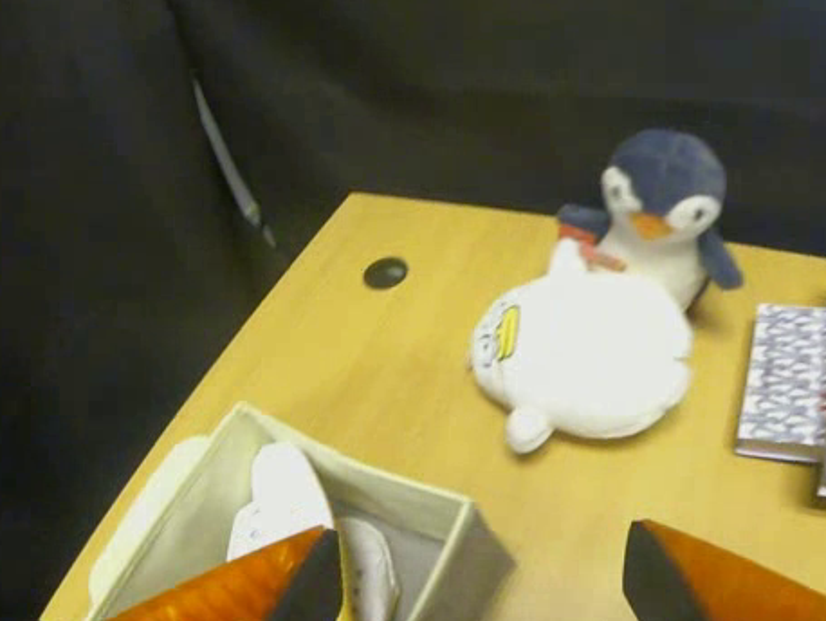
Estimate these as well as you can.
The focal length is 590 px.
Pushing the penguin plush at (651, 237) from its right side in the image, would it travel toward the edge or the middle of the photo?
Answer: The middle.
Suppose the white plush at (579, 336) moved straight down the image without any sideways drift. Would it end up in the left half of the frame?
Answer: No.
